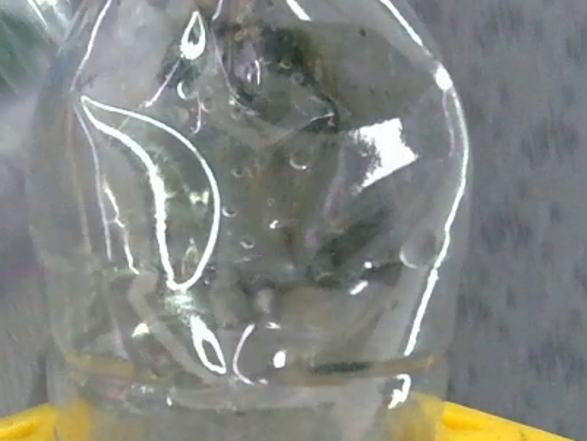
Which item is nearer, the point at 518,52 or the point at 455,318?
the point at 518,52

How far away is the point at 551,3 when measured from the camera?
500 mm

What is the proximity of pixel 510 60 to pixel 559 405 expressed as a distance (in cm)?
30.1

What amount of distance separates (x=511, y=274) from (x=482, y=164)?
0.340ft

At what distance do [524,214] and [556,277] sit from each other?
59mm

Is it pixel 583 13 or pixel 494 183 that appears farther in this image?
pixel 494 183

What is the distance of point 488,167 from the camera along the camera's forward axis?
0.548 m

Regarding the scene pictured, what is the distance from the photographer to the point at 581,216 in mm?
492

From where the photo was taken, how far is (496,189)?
0.544 m

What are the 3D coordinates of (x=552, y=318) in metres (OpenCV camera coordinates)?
(0.219, 0.083, 0.513)

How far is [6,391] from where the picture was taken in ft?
1.241

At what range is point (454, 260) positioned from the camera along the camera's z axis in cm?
57.2

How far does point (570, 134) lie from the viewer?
1.625 ft

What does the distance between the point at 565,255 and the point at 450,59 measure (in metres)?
0.211

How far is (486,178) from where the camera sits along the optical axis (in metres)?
0.550

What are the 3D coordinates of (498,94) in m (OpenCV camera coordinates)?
(0.184, -0.114, 0.538)

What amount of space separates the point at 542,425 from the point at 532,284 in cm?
12.3

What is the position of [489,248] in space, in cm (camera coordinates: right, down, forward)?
(18.0, 2.5, 55.1)

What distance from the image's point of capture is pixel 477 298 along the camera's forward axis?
0.562m

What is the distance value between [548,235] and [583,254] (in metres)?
0.031
